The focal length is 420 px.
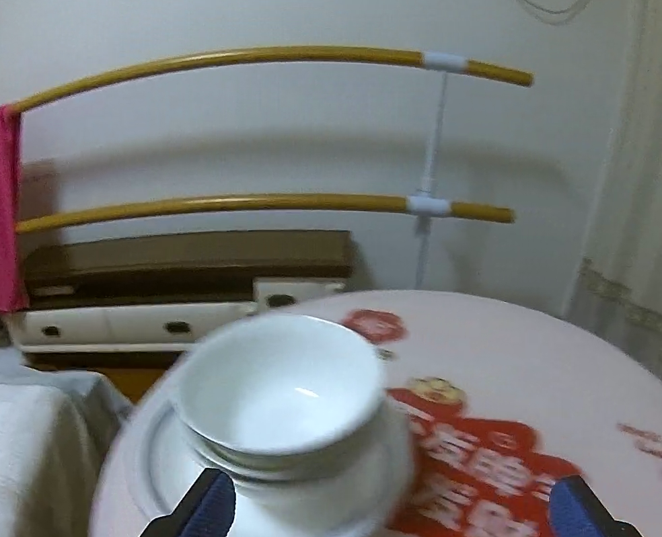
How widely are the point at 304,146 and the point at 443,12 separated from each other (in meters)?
0.898

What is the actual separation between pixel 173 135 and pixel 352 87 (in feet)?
2.824

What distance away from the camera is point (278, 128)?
6.271 ft

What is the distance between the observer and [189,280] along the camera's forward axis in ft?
5.850

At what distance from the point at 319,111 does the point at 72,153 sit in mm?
1287

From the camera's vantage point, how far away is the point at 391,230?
6.628 feet

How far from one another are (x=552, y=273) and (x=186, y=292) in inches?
74.12

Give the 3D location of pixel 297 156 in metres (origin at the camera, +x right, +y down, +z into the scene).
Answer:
(-0.168, -0.531, 1.976)

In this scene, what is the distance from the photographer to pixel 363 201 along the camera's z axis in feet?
5.798

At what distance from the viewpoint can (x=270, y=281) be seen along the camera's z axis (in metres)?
1.721

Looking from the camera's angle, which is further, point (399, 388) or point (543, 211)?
point (543, 211)

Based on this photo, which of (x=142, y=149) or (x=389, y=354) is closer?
(x=389, y=354)

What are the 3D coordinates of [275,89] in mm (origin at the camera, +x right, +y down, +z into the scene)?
(-269, -828, 1827)

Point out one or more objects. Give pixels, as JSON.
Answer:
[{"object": "round pink table", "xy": [624, 417]}]

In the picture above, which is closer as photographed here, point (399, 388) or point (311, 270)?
point (399, 388)

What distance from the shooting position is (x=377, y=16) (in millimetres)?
1686

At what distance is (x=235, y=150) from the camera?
1.962m

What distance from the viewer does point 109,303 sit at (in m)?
1.758
